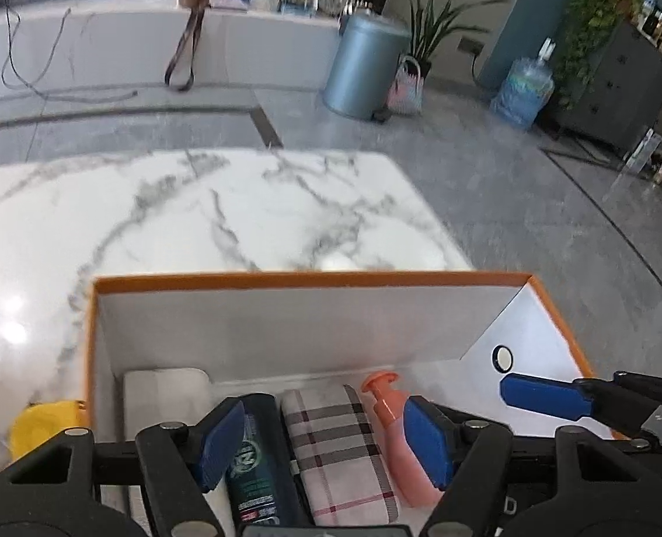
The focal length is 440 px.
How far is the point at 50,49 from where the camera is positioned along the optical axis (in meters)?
1.144

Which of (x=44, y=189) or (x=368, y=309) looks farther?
(x=44, y=189)

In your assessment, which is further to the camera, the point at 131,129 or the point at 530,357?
the point at 131,129

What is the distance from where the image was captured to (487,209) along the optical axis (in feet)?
4.774

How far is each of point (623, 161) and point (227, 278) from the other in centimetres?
364.0

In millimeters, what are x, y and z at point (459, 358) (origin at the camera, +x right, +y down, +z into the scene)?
(116, 80, 374)

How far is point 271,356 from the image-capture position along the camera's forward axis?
0.284 meters

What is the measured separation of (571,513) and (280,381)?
0.267 m

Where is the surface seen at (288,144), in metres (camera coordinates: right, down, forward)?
(-0.136, -0.400, 1.367)

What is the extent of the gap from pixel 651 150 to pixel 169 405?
383.2 centimetres

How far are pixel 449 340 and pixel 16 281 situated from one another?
0.368 metres

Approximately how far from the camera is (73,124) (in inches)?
45.80

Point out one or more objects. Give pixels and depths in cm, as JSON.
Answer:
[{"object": "white marbled desk", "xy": [204, 209], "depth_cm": 42.5}]

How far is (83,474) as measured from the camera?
0.221 feet

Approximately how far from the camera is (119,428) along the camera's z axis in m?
0.224

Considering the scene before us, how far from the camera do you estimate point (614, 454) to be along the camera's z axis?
7.3cm

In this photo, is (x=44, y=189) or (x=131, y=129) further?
(x=131, y=129)

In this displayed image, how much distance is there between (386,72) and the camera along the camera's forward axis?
152.8 centimetres
